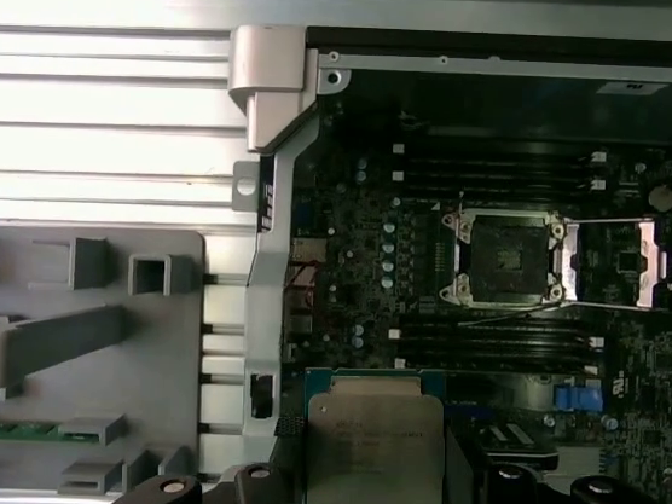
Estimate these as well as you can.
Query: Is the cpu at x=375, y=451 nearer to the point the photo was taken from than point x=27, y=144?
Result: yes
